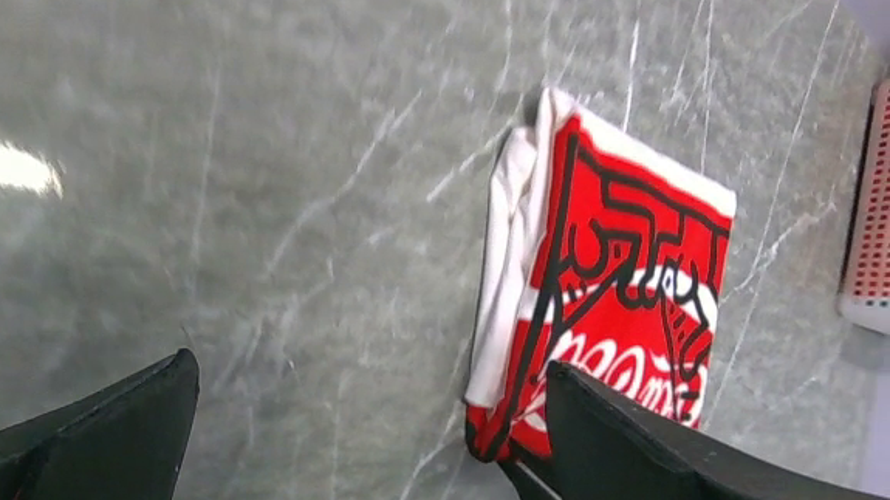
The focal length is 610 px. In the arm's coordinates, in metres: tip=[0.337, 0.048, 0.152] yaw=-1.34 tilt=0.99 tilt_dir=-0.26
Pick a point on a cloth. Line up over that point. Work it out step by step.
Cloth: at (605, 248)
Where the gripper would land: (193, 323)
Offset right in the picture ≈ 0.254 m
Offset up in the picture ≈ 0.039 m
Picture right, in the arm's axes = (cos(yaw), sin(yaw)) = (cos(-1.34), sin(-1.34)) = (0.229, -0.973)
Picture up, in the arm's axes = (-sin(yaw), cos(yaw)) = (0.973, 0.229)
Move = offset right × picture right + offset up × picture up = 0.254 × (0.229, -0.973) + 0.039 × (0.973, 0.229) = (0.096, -0.238) m
Goal = tip + move = (0.337, 0.048) + (0.096, -0.238) = (0.433, -0.190) m
Distance to move = √(0.096² + (-0.238)²) = 0.257 m
Lined up before moving (within 0.02 m)? 0.257 ≥ 0.02, so no
